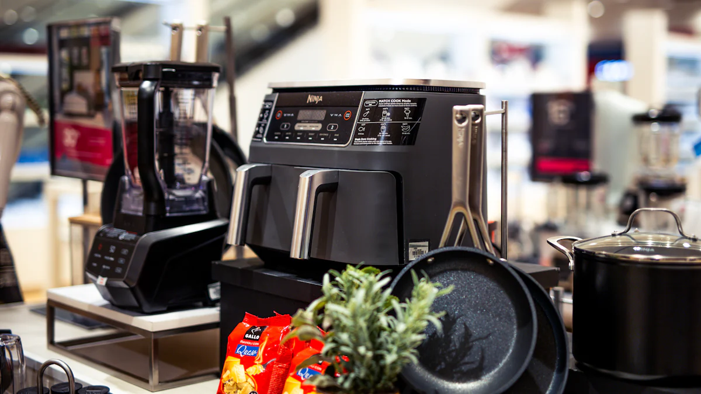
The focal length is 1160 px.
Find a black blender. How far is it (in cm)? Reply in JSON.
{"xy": [163, 191], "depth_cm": 198.4}
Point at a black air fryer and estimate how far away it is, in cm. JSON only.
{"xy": [348, 173], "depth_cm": 173.4}
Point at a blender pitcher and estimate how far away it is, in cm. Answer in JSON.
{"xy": [166, 136], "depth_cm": 200.3}
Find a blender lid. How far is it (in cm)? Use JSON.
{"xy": [167, 73], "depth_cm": 194.5}
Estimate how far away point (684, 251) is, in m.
1.533
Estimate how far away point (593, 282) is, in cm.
157.6
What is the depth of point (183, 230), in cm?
197.2
